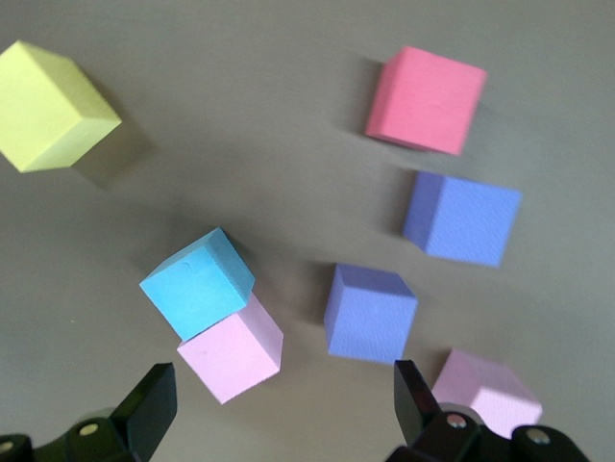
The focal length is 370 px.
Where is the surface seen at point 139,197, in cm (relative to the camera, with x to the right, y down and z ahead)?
(-15.1, -3.1, 32.9)

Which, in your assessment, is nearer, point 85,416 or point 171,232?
point 171,232

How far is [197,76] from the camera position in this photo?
30.6cm

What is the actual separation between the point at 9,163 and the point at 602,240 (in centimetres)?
54.1

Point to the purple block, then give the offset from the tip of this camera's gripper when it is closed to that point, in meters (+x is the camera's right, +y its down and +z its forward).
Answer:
(370, 312), offset (0.059, 0.004, 0.131)

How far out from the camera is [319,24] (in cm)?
29.9

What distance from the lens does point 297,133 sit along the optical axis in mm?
319

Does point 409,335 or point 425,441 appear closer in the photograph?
point 425,441

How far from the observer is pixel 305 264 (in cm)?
34.7

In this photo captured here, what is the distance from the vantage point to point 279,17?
0.974 ft

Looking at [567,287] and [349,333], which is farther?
[567,287]

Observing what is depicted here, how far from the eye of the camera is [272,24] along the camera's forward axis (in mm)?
298

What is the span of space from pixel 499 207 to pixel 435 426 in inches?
8.54

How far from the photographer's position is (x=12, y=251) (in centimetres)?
33.8

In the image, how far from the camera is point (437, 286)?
0.35 meters

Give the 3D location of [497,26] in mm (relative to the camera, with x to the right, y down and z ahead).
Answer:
(153, -168, 301)

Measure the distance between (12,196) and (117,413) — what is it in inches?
12.08

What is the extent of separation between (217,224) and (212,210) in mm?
14

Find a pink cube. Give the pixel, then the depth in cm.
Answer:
[233, 348], 30.0 cm
